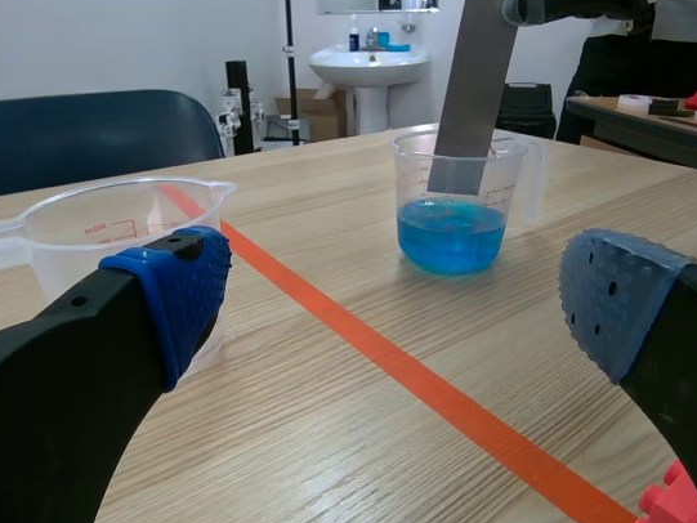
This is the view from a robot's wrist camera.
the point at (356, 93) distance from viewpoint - 2.594 metres
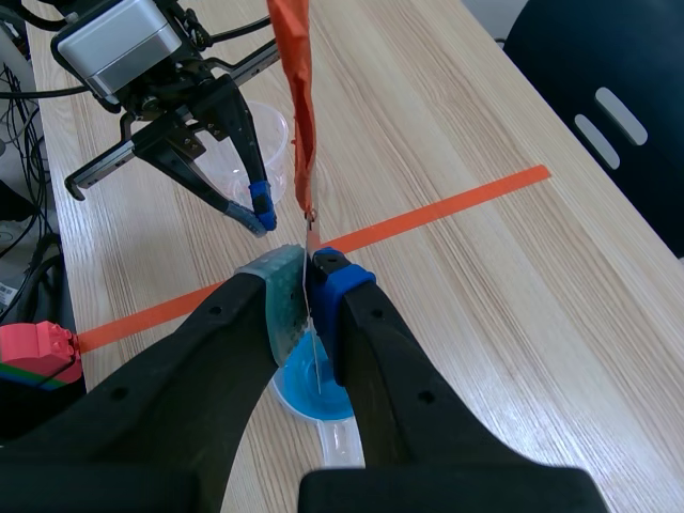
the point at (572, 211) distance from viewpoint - 0.470 metres
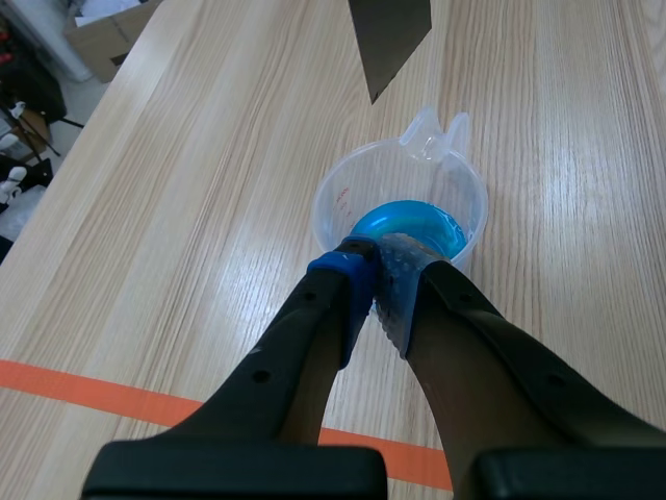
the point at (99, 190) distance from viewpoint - 0.414 metres
